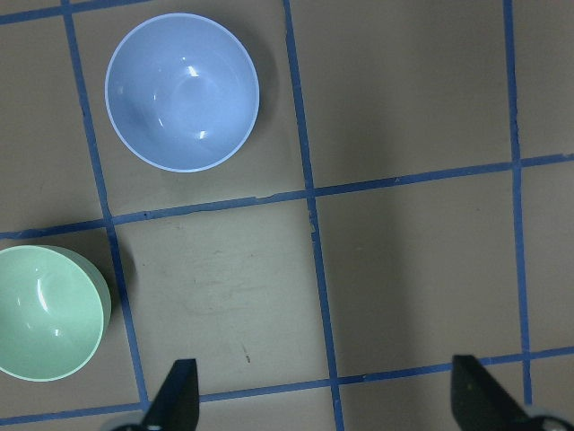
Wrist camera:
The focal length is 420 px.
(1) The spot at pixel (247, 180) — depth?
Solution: 48.7 cm
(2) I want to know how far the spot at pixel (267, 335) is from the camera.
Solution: 51.3 cm
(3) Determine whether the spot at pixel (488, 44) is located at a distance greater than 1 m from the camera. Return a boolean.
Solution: false
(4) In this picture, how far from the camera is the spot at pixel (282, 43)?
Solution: 46.4 cm
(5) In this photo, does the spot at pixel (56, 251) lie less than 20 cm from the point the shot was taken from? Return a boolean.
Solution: false
